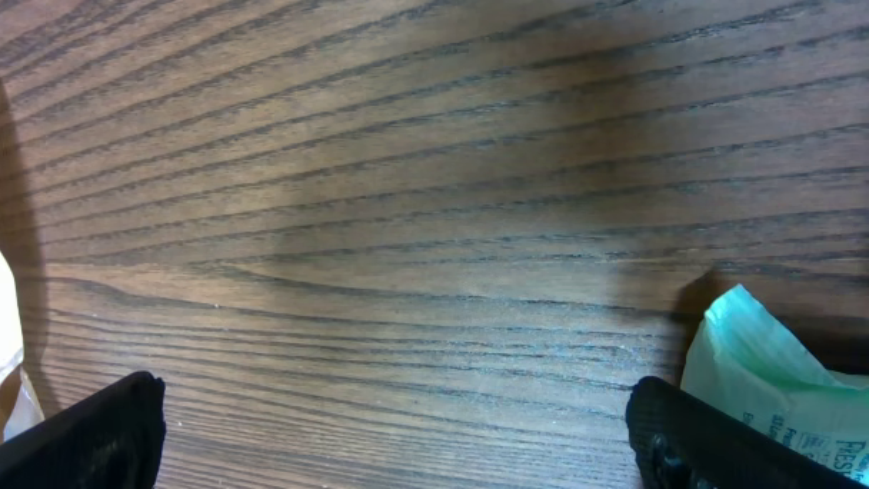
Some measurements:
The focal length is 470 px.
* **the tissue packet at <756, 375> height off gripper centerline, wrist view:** 8mm up.
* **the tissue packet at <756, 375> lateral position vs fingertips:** 69mm right.
